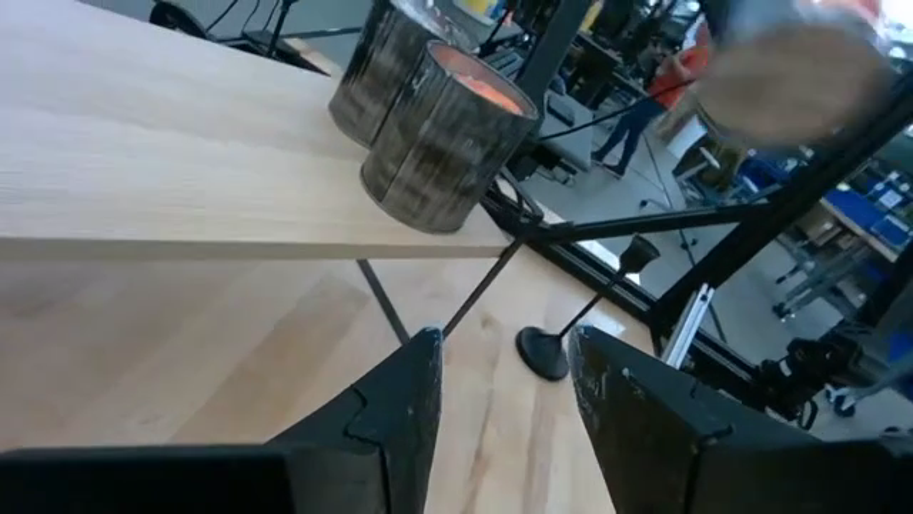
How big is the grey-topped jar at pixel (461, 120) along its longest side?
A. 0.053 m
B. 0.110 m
B
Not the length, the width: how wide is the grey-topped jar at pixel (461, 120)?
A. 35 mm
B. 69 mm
B
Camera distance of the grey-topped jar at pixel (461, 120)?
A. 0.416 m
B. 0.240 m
B
